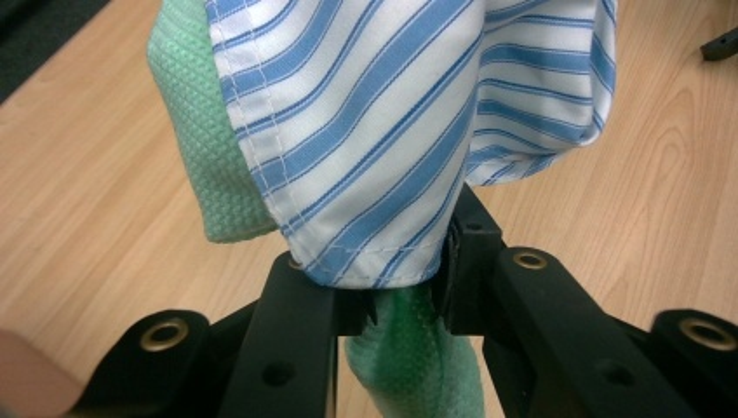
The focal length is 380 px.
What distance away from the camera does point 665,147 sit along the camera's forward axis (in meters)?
0.262

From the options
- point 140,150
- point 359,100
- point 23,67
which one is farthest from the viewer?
point 23,67

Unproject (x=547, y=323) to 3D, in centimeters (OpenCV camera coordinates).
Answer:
(2.8, 1.8, 6.0)

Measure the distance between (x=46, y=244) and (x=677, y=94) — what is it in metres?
0.472

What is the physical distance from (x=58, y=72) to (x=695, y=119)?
0.513 m

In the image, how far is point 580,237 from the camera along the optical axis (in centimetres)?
24.2

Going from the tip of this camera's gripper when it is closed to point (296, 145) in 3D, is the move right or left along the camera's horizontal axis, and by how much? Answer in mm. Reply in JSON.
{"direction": "left", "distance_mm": 22}

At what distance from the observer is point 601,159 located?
0.859ft

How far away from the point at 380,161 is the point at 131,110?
321 millimetres

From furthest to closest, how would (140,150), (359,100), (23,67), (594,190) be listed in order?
1. (23,67)
2. (140,150)
3. (594,190)
4. (359,100)

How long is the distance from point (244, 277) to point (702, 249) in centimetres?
29.1

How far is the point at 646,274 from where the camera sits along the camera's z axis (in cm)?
23.1

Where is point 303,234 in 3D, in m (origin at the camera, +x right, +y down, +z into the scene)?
(-0.012, 0.004, 0.068)

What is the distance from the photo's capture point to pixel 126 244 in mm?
262

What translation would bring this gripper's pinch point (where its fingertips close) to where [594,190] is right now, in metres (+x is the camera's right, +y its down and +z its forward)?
(0.142, -0.015, 0.142)

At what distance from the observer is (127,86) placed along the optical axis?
0.317 m

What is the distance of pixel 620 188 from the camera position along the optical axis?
253 mm

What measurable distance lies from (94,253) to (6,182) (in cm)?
10.6

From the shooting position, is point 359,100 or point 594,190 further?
point 594,190

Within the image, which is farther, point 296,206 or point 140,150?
point 140,150

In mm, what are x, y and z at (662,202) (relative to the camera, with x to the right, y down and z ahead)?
(193, -4, 247)

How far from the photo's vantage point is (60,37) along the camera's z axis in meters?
0.345

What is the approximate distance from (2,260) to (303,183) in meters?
0.321

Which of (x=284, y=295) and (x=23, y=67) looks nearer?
(x=284, y=295)

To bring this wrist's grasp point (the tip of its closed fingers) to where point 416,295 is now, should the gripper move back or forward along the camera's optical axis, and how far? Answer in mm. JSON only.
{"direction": "back", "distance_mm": 25}

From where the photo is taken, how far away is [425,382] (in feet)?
0.290

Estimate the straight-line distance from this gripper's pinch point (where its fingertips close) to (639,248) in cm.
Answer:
20.5
